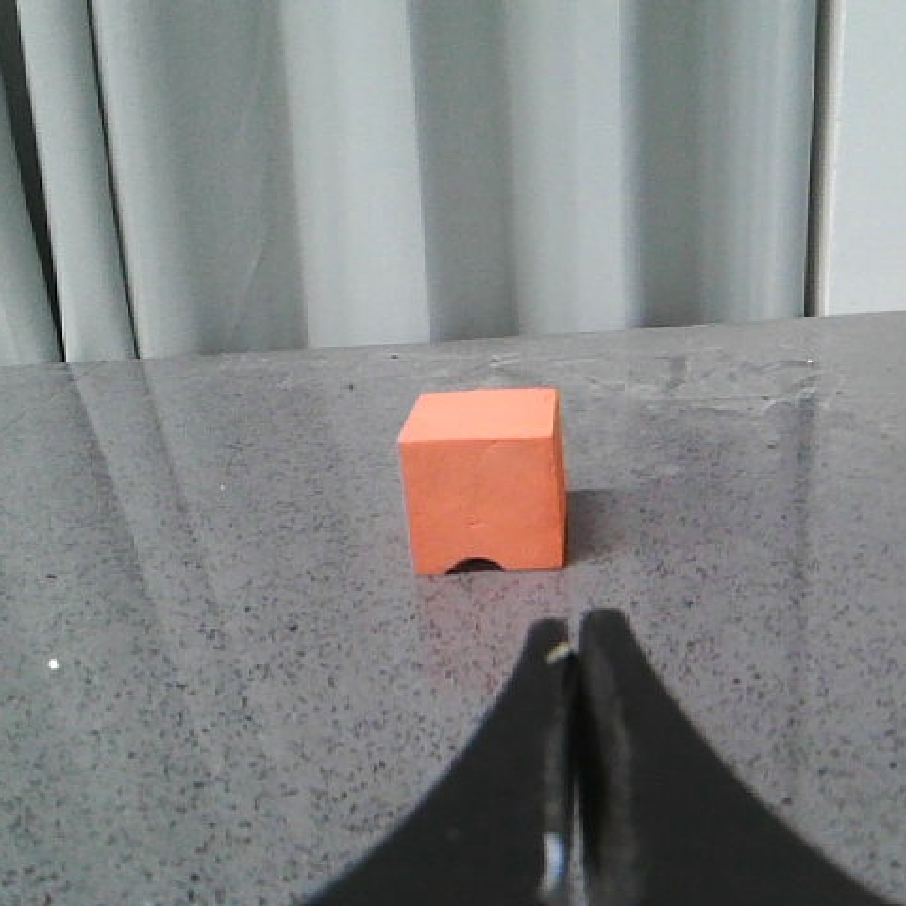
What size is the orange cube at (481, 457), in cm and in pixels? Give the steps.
Physical size: about 7.4 cm
Endpoints: (477, 392), (488, 559)
Size in the image = sqrt((488 - 477)^2 + (559 - 392)^2) = 167 px
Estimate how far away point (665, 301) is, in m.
0.739
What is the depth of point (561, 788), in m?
0.076
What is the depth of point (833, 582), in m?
0.363
